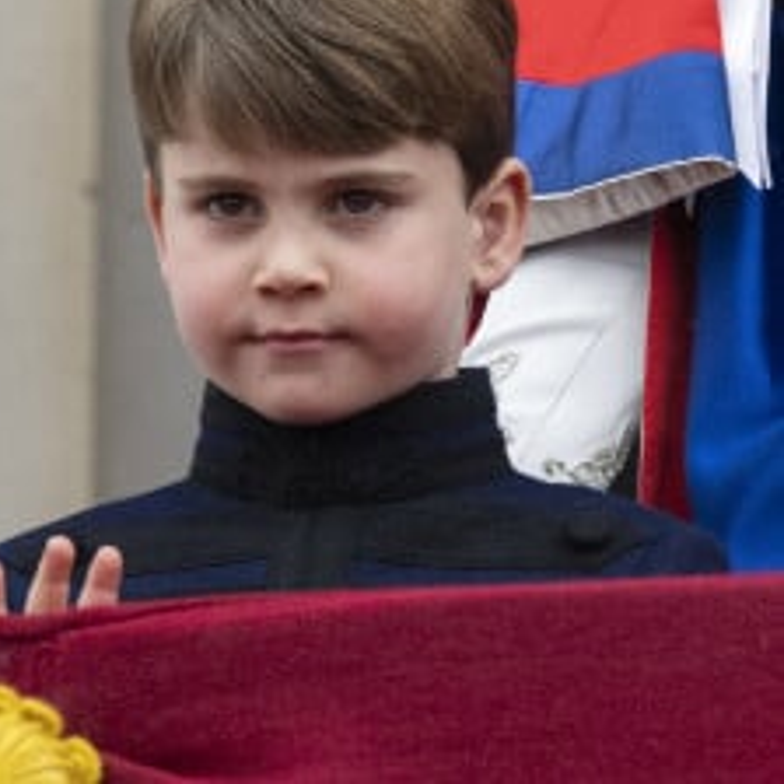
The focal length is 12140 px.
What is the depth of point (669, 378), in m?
9.062
